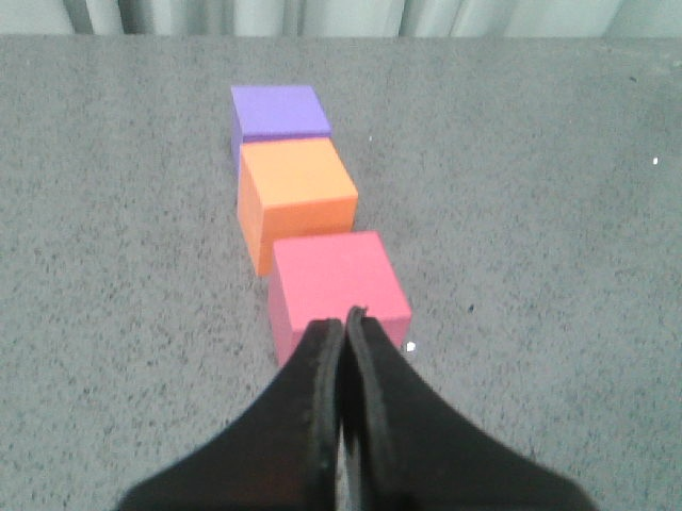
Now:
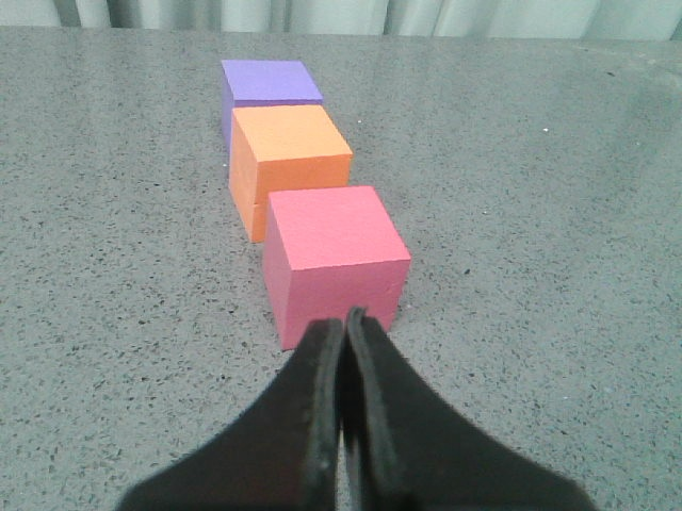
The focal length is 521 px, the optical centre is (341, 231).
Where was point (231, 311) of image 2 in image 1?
[236, 351]
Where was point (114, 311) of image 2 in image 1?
[123, 351]
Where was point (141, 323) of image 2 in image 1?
[149, 364]
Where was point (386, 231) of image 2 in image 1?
[387, 283]
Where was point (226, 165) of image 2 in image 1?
[234, 192]
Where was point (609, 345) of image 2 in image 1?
[609, 390]
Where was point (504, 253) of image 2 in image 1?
[509, 287]
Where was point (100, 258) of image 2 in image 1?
[111, 294]
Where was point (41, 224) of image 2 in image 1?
[53, 257]
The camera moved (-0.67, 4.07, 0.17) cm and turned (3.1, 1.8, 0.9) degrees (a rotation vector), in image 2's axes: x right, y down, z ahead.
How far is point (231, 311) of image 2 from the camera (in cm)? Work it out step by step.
Match in image 1: (236, 351)
Lens distortion: small
Without the rotation = (236, 351) rotated by (-3.1, -1.8, -0.9) degrees = (219, 384)
Shift in y = 384 - 311 = 73 px
Pixels from centre = 384 - 231 = 153 px
Depth = (focal length * move down - pixels from centre * move ahead) / shift = (521 * 4.07 - 153 * 0.17) / 73 = (2120.47 - 26.01) / 73 = 2094.46 / 73 = 28.7 cm
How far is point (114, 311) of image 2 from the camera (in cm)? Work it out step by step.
Match in image 1: (123, 351)
Lens distortion: small
Without the rotation = (123, 351) rotated by (-3.1, -1.8, -0.9) degrees = (102, 387)
Shift in y = 387 - 311 = 76 px
Pixels from centre = 387 - 231 = 156 px
Depth = (focal length * move down - pixels from centre * move ahead) / shift = (521 * 4.07 - 156 * 0.17) / 76 = (2120.47 - 26.52) / 76 = 2093.95 / 76 = 27.6 cm
